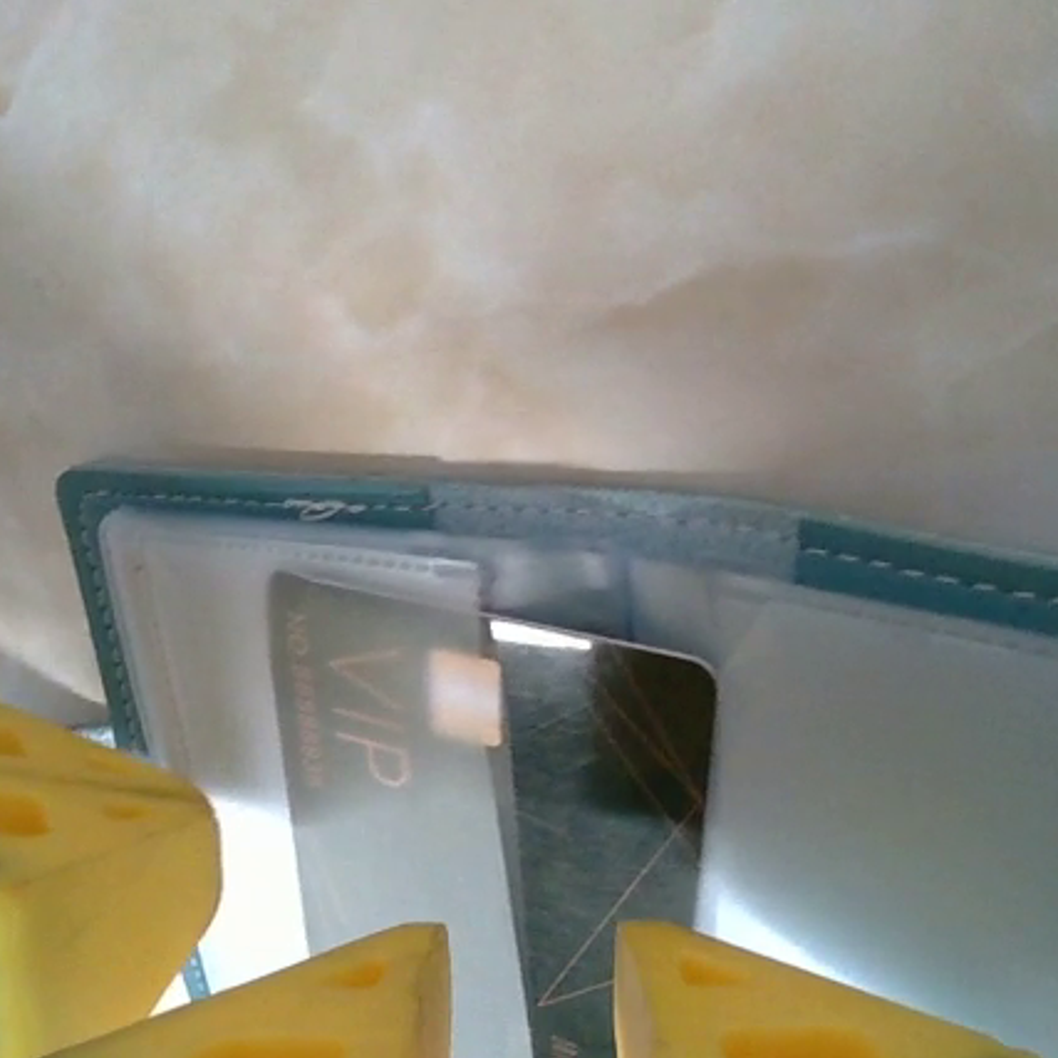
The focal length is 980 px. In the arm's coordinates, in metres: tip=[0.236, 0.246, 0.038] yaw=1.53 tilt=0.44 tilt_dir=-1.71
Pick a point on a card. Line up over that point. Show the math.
Card: pixel (603, 789)
Where the gripper would land: (609, 847)
Gap right in the picture ≈ -0.001 m
Gap up in the picture ≈ 0.007 m
Picture right, in the arm's axes = (cos(yaw), sin(yaw)) = (cos(1.53), sin(1.53)) = (0.041, 0.999)
Picture up, in the arm's axes = (-sin(yaw), cos(yaw)) = (-0.999, 0.041)
Move = gap right × picture right + gap up × picture up = -0.001 × (0.041, 0.999) + 0.007 × (-0.999, 0.041) = (-0.007, -0.001) m
Target = tip + move = (0.236, 0.246) + (-0.007, -0.001) = (0.229, 0.245) m
Length of the move = √((-0.007)² + (-0.001)²) = 0.007 m
Lined up before moving (within 0.02 m)? 0.007 < 0.02, so yes
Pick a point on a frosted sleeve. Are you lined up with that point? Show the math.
Frosted sleeve: pixel (194, 640)
Where the gripper would land: (609, 847)
Gap right in the picture ≈ -0.061 m
Gap up in the picture ≈ 0.014 m
Picture right, in the arm's axes = (cos(yaw), sin(yaw)) = (cos(1.53), sin(1.53)) = (0.041, 0.999)
Picture up, in the arm's axes = (-sin(yaw), cos(yaw)) = (-0.999, 0.041)
Move = gap right × picture right + gap up × picture up = -0.061 × (0.041, 0.999) + 0.014 × (-0.999, 0.041) = (-0.016, -0.060) m
Target = tip + move = (0.236, 0.246) + (-0.016, -0.060) = (0.220, 0.186) m
Length of the move = √((-0.016)² + (-0.060)²) = 0.062 m
Lined up (within 0.02 m)? 0.062 ≥ 0.02, so no
